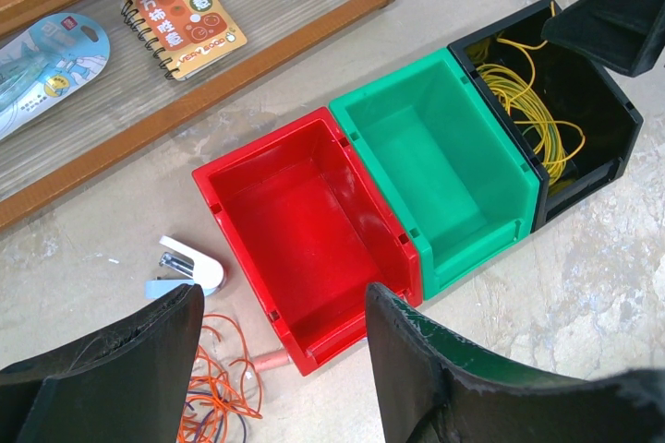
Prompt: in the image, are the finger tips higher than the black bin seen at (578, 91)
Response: no

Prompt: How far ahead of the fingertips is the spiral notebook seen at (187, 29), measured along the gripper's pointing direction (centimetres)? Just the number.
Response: 30.9

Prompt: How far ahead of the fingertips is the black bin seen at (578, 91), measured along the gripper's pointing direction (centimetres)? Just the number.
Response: 26.1

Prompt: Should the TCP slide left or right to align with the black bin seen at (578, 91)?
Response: right

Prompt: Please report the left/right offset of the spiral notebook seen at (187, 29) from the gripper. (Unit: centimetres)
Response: 10.3 left

